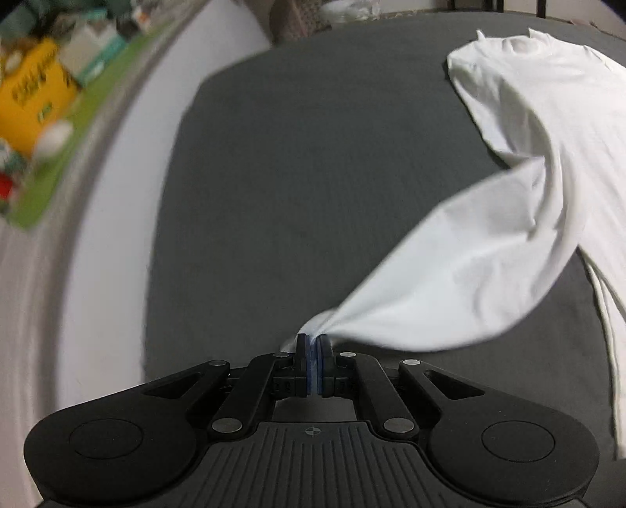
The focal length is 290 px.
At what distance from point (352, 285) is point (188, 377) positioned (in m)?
0.189

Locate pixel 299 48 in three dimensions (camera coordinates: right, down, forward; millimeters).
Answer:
(-21, -423, 445)

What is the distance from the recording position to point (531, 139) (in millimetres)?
241

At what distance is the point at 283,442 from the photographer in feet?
0.215

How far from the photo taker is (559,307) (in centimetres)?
19.6

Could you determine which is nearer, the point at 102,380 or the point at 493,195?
the point at 493,195

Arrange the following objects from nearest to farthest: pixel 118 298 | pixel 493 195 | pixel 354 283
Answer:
pixel 493 195, pixel 354 283, pixel 118 298

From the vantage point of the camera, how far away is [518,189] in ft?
0.659

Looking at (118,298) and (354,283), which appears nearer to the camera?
(354,283)

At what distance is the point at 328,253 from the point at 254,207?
0.358 feet

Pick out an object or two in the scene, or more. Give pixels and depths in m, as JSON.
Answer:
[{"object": "dark grey bed cover", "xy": [294, 195], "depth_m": 0.320}]

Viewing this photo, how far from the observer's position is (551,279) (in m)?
0.195

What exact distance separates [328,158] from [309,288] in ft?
0.507

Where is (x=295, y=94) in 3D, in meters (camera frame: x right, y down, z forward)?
(-0.022, -0.267, 0.388)

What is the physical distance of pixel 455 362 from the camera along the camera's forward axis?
19.5cm

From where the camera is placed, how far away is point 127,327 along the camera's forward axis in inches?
13.83

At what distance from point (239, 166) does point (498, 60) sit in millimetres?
432

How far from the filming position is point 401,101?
325mm
